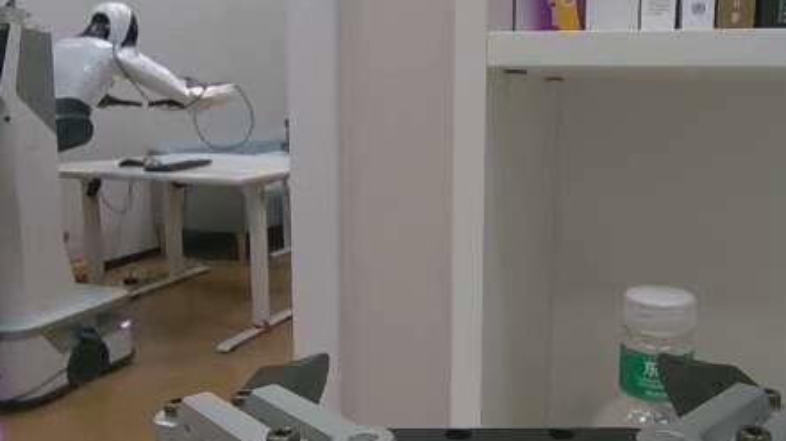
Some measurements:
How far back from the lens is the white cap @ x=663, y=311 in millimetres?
380 millimeters.
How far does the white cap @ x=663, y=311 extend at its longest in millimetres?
38 millimeters.
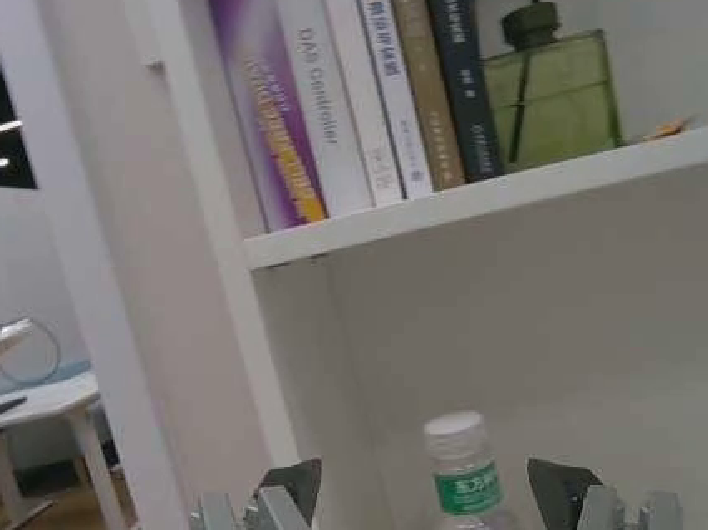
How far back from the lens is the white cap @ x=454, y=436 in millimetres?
408 millimeters.
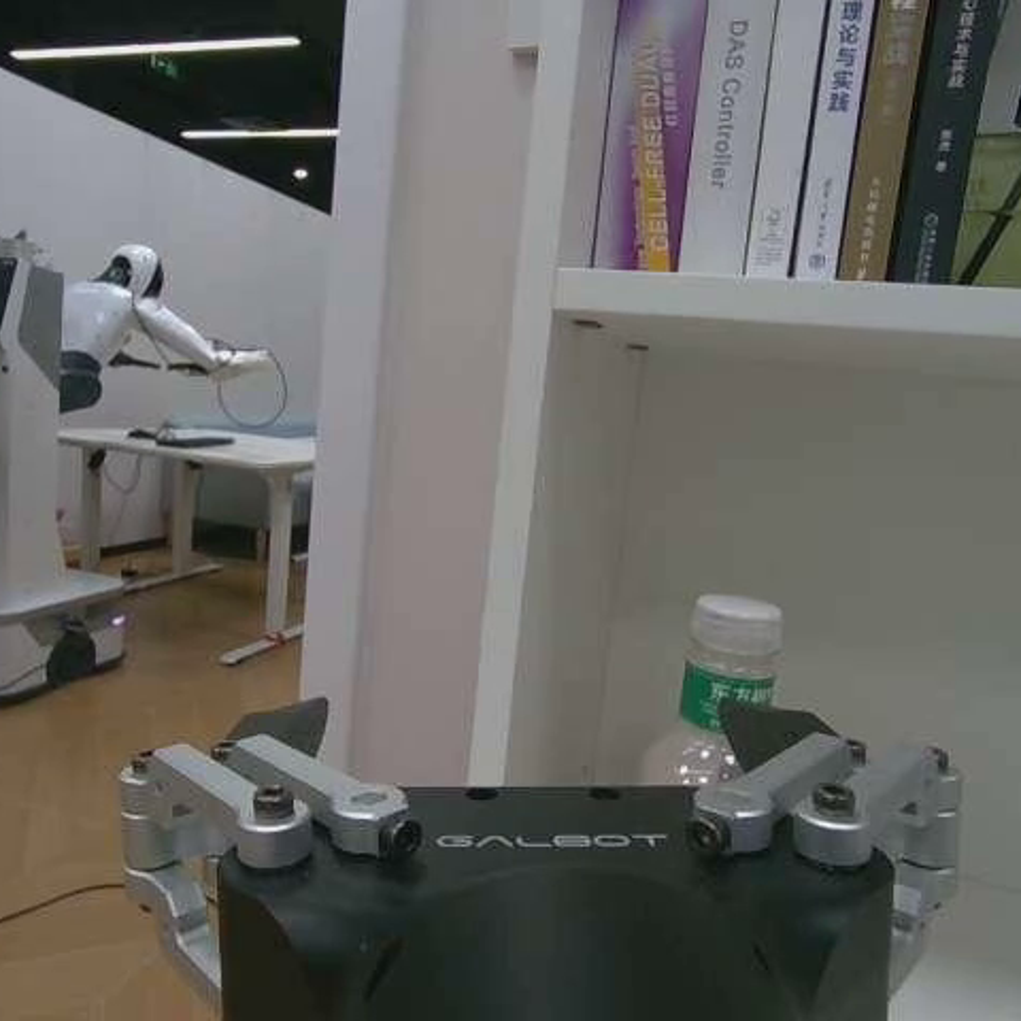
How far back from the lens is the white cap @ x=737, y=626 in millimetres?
372 millimeters.
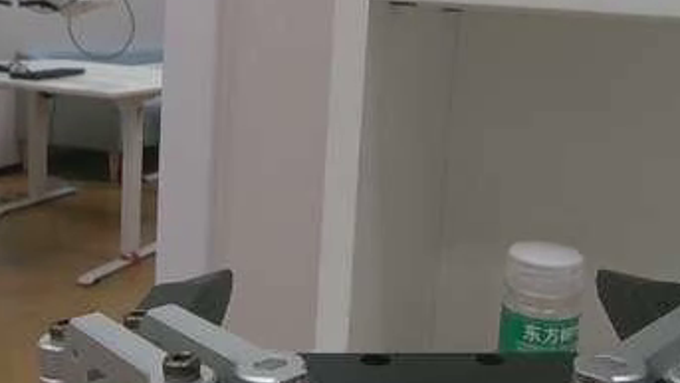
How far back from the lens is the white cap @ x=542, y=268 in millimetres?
392 millimeters.
